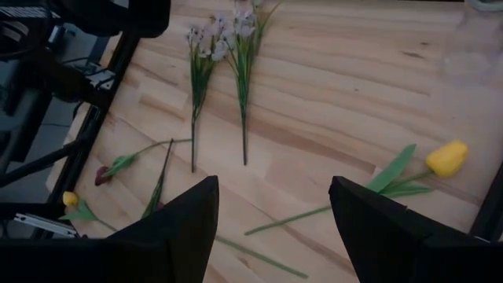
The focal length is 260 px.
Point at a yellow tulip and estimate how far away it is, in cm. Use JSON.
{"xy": [446, 159], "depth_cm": 28.9}
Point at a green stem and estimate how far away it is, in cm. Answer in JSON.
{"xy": [277, 263], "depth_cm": 39.5}
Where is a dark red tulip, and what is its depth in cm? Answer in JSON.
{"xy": [100, 180], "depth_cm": 65.1}
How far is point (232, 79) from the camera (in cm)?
52.5
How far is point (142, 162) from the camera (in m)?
0.617
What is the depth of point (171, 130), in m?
0.587
